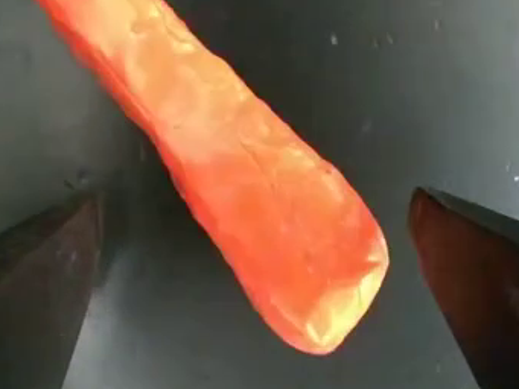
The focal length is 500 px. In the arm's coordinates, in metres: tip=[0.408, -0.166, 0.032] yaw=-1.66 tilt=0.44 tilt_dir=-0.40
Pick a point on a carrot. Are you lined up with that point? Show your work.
Carrot: at (178, 123)
Spot straight below the gripper: (265, 208)
Offset right in the picture ≈ -0.020 m
Offset up in the picture ≈ 0.019 m
Picture right, in the arm's axes = (cos(yaw), sin(yaw)) = (cos(-1.66), sin(-1.66)) = (-0.089, -0.996)
Picture up, in the arm's axes = (-sin(yaw), cos(yaw)) = (0.996, -0.089)
Move = offset right · picture right + offset up · picture up = -0.020 · (-0.089, -0.996) + 0.019 · (0.996, -0.089) = (0.021, 0.018) m
Goal = tip + move = (0.408, -0.166) + (0.021, 0.018) = (0.429, -0.148) m
Distance to move = √(0.021² + 0.018²) = 0.028 m
Lined up (within 0.02 m)? 0.028 ≥ 0.02, so no
